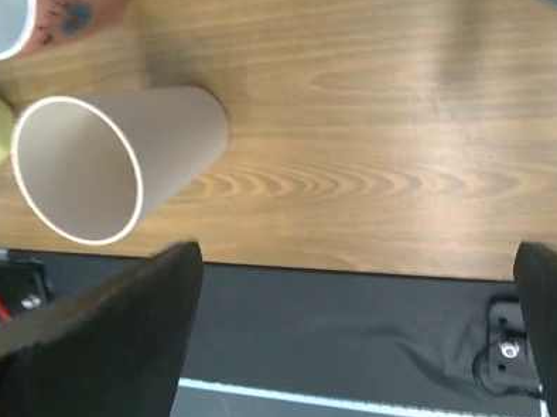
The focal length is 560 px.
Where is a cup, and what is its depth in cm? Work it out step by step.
Position in the image: (102, 157)
Edges: (16, 175), (216, 159)
Apparent size = √((216 - 16)² + (175 - 159)²) = 201 px
Actual size ≈ 12.5 cm
Distance from the camera = focal length · actual size / apparent size = 560 · 12.5 / 201 = 34.8 cm
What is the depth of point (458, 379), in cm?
41.6
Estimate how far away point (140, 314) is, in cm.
11.0
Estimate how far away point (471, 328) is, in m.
0.403
